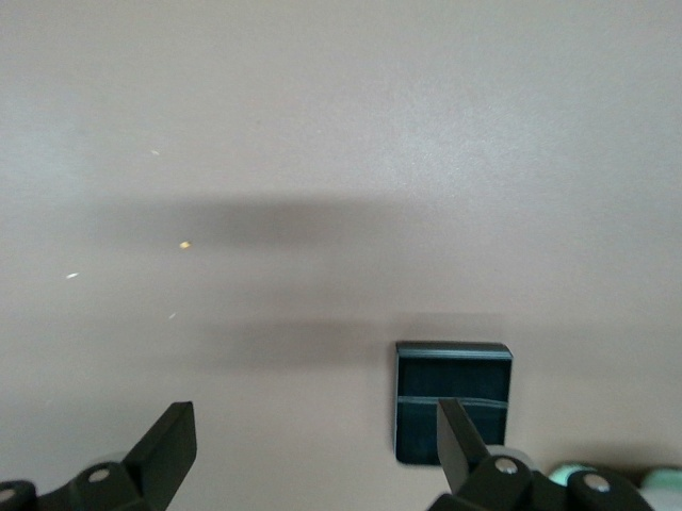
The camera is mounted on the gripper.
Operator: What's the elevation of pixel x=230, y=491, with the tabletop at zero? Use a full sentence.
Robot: Relative to the tabletop, the height of pixel x=230, y=491 is 0.0 cm.
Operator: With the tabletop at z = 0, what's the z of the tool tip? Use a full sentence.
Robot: The fingertips are 11.1 cm off the tabletop.
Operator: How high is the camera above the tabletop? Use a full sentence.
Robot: The camera is 26.1 cm above the tabletop.
